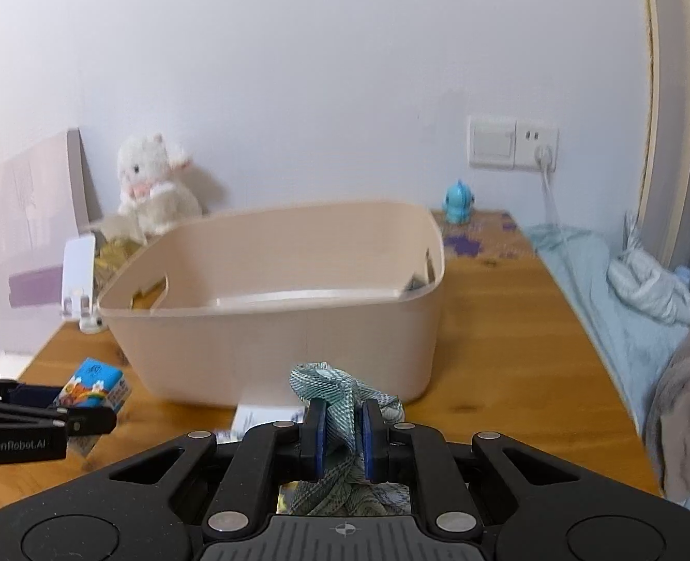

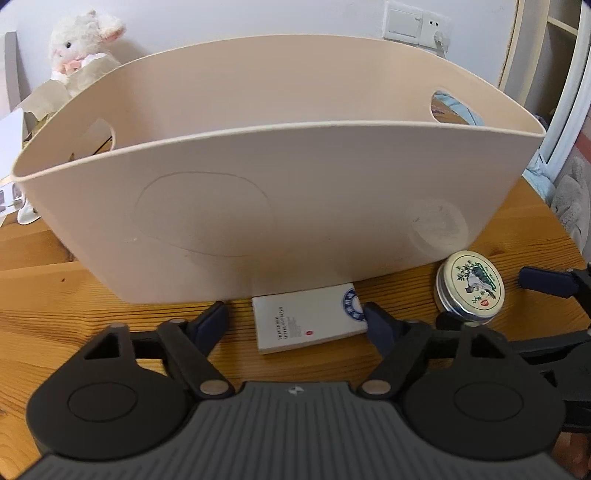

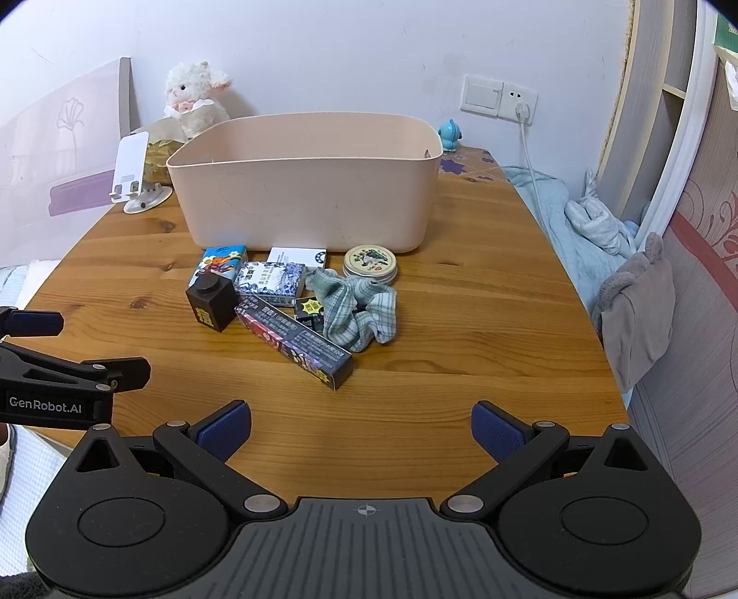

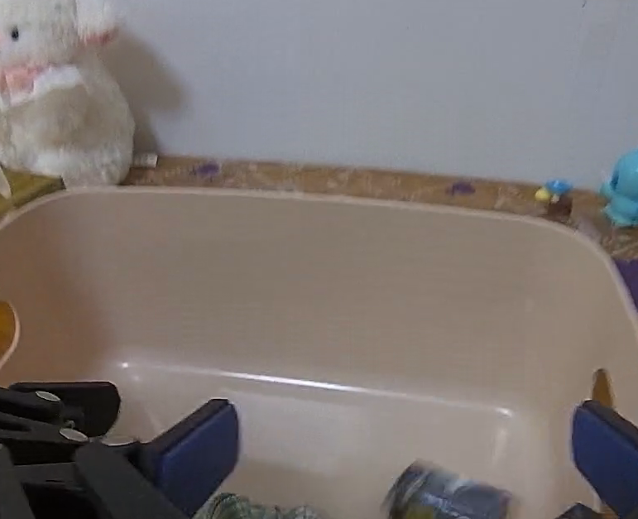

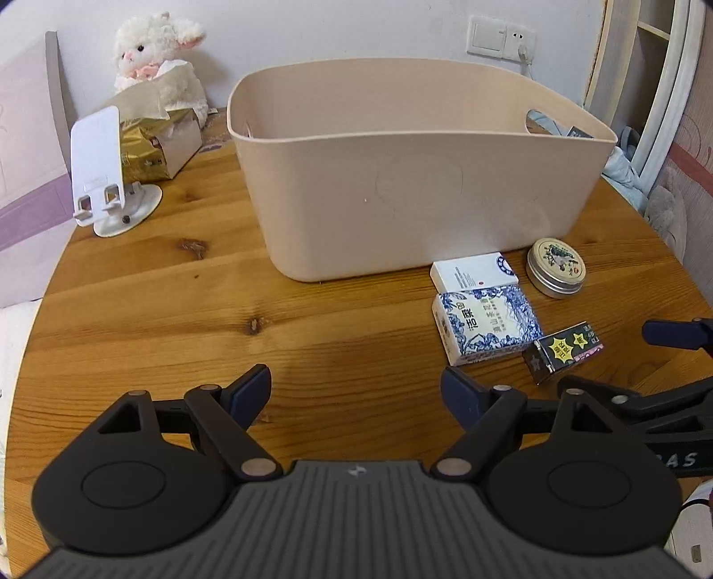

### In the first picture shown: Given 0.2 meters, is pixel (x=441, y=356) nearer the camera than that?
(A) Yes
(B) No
B

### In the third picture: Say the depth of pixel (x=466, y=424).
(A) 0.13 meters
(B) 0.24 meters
B

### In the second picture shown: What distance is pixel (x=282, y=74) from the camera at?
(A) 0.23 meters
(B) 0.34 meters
A

